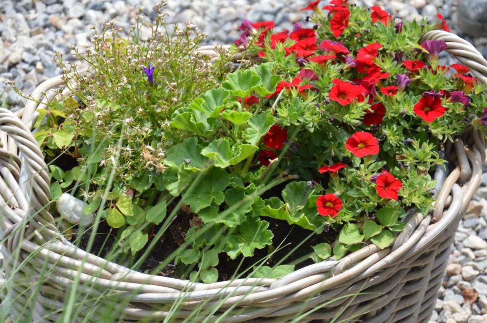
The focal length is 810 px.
### How long is the red petunia flower seen at (344, 92) in reality?
Around 0.030 m

### What width must the gripper clear to close on the calibrachoa bloom seen at (362, 144)?
Around 0.029 m

### dist the green leaf seen at (249, 238) to the red flower seen at (429, 109)?
Around 0.205 m

### From this photo, how wide is the white stone seen at (73, 210)?
Around 0.022 m

### How far does the red flower seen at (429, 109) lie from the point of view of this shot?
Around 0.743 m

